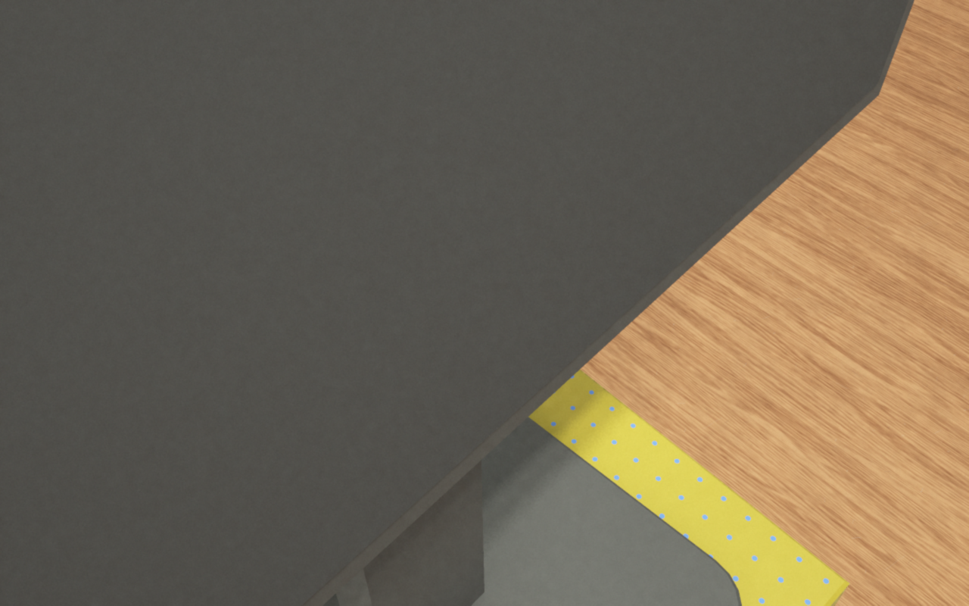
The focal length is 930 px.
> Find which of the spot at pixel (674, 5) and the spot at pixel (794, 161) lies farther from the camera.
the spot at pixel (794, 161)
> Work out how far the spot at pixel (484, 498) is from the camera's viewpoint.
438 mm
> Tell me whether the spot at pixel (776, 498) is closer to the camera than the spot at pixel (560, 450). Answer yes or no.
no
> From the spot at pixel (674, 5), how far is the spot at pixel (484, 498)?
267 mm
> Estimate the real-world distance between the spot at pixel (776, 498) and the spot at pixel (560, 450).
1023 mm
> Tell me the distance from the camera to the spot at pixel (481, 554).
379 mm
